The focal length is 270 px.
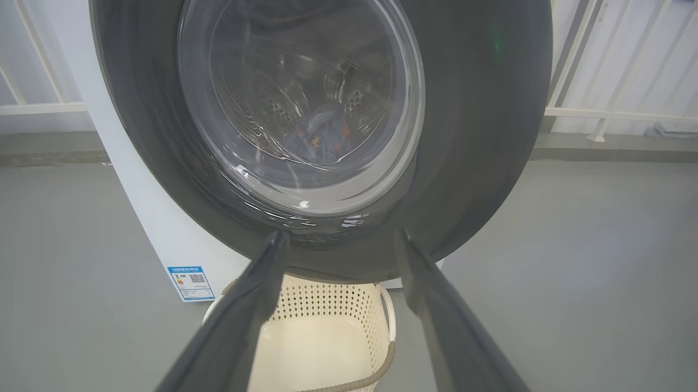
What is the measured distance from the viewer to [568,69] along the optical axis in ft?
3.822

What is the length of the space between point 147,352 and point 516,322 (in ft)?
2.518

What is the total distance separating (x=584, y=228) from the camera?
2.810 feet

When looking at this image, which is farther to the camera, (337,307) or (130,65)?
(337,307)

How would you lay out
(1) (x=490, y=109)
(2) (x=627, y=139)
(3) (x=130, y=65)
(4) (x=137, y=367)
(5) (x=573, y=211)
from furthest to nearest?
(2) (x=627, y=139)
(5) (x=573, y=211)
(4) (x=137, y=367)
(3) (x=130, y=65)
(1) (x=490, y=109)

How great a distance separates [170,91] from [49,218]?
0.802 m

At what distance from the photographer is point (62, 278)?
2.051 feet

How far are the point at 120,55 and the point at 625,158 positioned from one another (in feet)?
6.209

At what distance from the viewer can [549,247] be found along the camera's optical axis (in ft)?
2.553

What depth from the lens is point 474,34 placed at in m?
0.198

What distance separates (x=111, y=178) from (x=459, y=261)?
45.53 inches

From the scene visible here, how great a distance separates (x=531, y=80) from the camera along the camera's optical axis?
19.5 cm

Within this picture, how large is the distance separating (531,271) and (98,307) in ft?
3.472

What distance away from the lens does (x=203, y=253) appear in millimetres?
502

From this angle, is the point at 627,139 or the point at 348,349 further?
the point at 627,139

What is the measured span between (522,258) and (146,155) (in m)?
0.883

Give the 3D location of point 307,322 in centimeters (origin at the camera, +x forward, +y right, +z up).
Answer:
(56.5, -8.7, -28.2)

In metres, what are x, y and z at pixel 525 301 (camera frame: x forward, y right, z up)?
(0.619, 0.419, -0.265)

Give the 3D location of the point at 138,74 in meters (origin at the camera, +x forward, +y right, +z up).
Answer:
(0.300, -0.244, 0.134)

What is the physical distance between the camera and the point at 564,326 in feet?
1.843

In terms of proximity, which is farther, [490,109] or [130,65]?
[130,65]

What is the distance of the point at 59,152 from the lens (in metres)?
0.933

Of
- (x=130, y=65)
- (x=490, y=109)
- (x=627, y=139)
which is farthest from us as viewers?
(x=627, y=139)
